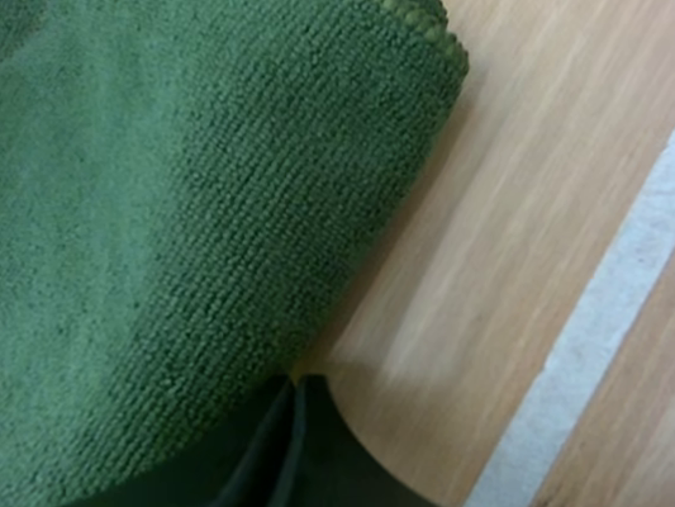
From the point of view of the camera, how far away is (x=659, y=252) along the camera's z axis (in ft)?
0.346

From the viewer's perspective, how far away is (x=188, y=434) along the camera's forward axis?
0.100m

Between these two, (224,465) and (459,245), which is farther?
(459,245)

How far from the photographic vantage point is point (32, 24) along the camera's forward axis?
16.3cm

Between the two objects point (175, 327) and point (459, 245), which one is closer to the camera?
point (175, 327)

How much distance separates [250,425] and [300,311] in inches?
1.14

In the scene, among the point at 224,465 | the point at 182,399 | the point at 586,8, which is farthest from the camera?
the point at 586,8

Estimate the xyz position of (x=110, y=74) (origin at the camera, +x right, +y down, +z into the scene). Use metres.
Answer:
(-0.061, -0.048, 0.134)

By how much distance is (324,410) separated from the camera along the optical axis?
3.76 inches

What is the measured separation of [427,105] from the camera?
0.109 meters

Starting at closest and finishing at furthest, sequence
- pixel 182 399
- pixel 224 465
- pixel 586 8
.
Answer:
pixel 224 465 → pixel 182 399 → pixel 586 8

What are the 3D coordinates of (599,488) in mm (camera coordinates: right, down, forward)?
(57, 51, 102)

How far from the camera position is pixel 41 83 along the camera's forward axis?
0.502 ft

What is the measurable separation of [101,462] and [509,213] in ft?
0.351

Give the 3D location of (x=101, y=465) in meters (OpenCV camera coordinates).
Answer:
(-0.048, 0.044, 0.101)

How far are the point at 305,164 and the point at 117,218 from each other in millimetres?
51

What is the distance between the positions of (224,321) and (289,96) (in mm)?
48

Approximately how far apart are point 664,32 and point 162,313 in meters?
0.131

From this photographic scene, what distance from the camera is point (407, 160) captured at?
11.1cm

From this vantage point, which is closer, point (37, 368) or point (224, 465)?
point (224, 465)

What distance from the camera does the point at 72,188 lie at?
13.9 centimetres

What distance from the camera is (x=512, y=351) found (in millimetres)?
114

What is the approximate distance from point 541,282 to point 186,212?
0.082 m
